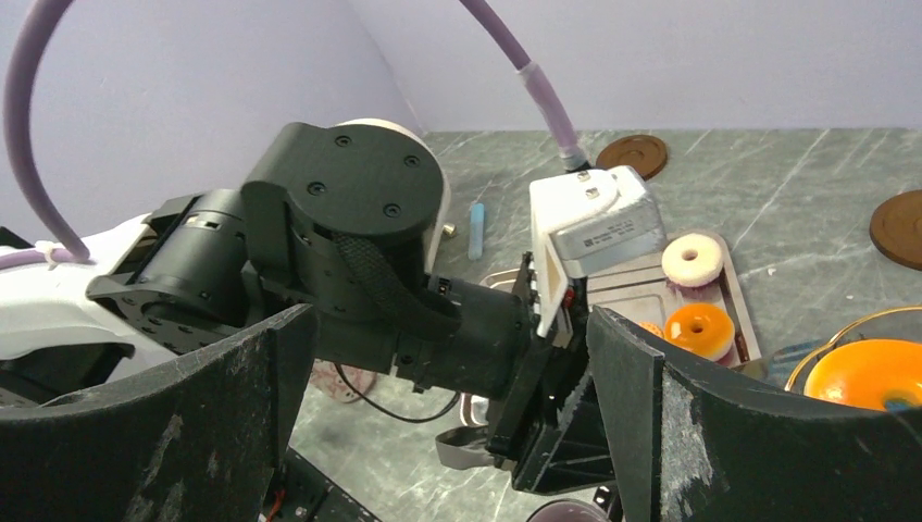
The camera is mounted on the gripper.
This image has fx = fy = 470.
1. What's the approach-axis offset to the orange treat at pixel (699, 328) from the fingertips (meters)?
0.191 m.
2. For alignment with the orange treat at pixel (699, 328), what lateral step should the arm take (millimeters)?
Right by 256 mm.
